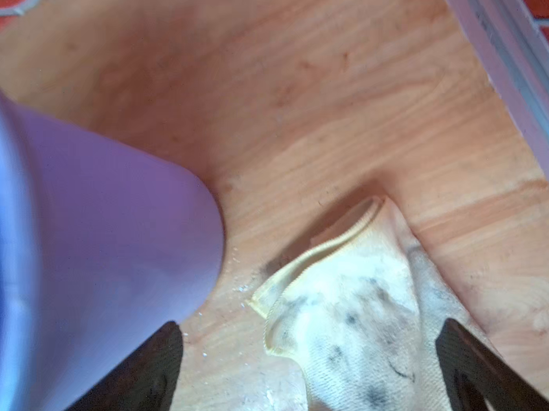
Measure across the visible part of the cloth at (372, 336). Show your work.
True span ≈ 13.7 cm
Opposite edges: (306, 382), (446, 285)
Span in the image = sqrt((446 - 306)^2 + (382 - 285)^2) = 170 px
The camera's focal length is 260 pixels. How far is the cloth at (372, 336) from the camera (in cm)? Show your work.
Distance = focal length * true span / span in the image = 260 * 13.7 / 170 = 21.0 cm
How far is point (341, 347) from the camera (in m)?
0.214
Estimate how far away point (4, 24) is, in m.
0.368
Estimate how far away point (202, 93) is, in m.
0.288
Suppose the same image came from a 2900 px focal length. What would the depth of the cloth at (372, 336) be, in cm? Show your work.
Distance = focal length * true span / span in the image = 2900 * 13.7 / 170 = 233.7 cm
